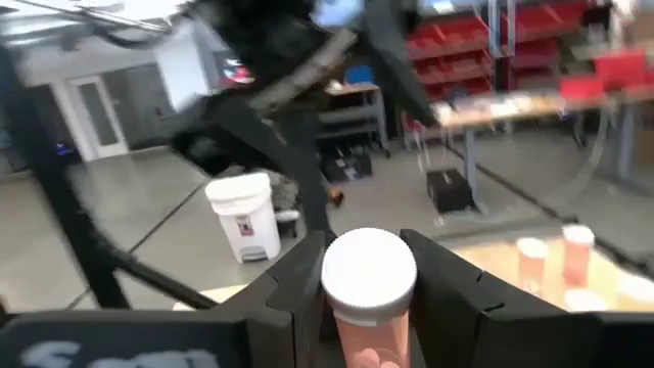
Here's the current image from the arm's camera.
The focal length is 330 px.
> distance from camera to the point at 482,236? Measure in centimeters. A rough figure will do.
225cm.
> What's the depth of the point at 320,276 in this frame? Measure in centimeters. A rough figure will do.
9cm.
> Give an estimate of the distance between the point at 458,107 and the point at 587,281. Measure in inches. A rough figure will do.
94in.
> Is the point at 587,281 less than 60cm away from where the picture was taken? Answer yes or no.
Yes.
